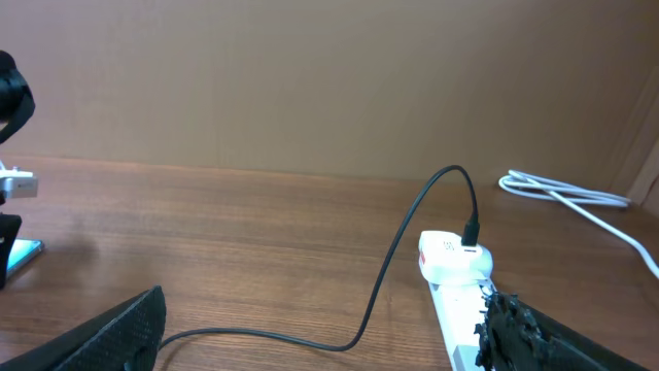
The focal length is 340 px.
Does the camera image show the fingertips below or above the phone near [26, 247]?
The fingertips appear below the phone near [26, 247] in the camera image.
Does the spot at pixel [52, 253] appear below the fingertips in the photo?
No.
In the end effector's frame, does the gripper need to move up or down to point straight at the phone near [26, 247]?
The gripper should go down.
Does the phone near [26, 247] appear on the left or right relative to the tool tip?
Looks like left.
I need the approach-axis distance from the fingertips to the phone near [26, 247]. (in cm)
I'd say 23.9 cm.
